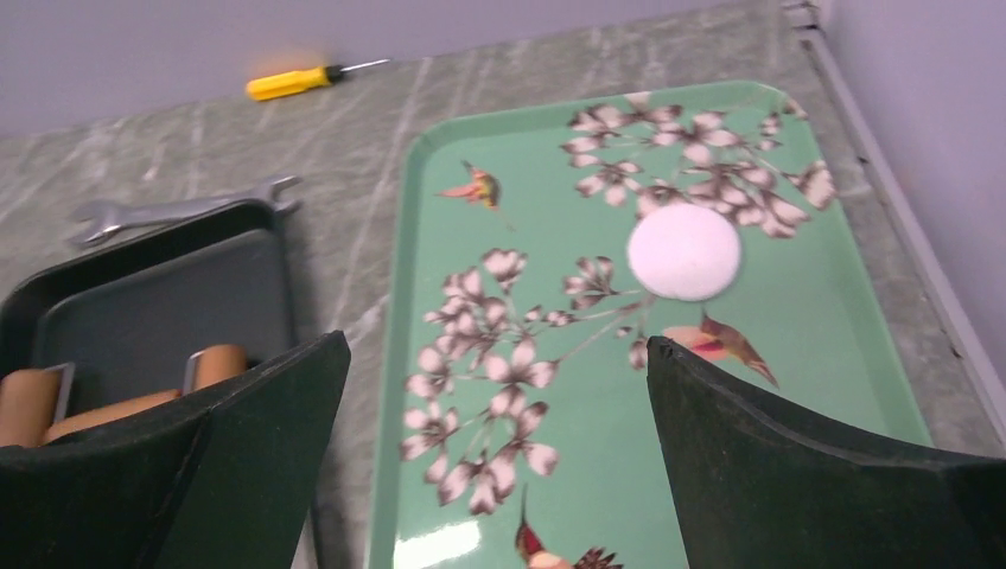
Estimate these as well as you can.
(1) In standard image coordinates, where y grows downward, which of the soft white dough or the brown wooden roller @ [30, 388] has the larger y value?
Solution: The brown wooden roller
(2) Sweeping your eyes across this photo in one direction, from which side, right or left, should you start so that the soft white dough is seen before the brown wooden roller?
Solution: Right
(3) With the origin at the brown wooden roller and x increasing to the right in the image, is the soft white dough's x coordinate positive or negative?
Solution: Positive
